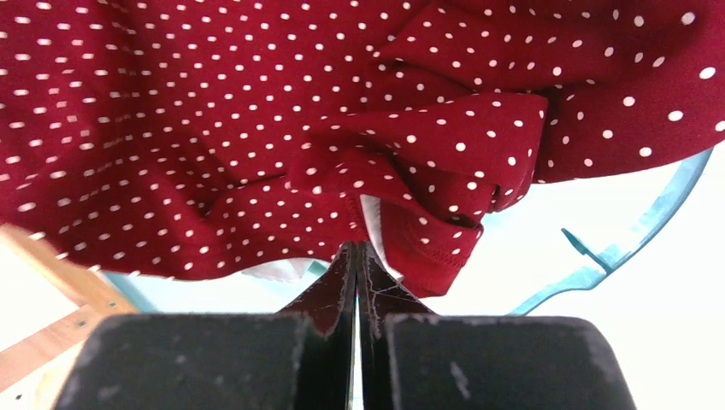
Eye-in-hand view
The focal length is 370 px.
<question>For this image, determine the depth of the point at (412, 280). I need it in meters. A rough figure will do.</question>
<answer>It's 0.16 meters away.</answer>
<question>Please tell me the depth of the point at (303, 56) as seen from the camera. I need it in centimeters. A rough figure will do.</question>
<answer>The camera is 20 centimeters from the point at (303, 56).</answer>
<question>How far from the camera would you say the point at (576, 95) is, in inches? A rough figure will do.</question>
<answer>Its depth is about 5 inches.</answer>
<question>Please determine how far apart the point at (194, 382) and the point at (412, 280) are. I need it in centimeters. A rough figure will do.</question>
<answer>About 14 centimeters.</answer>
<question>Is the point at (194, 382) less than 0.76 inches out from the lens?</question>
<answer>no</answer>
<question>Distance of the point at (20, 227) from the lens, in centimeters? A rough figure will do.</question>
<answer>Estimated at 14 centimeters.</answer>
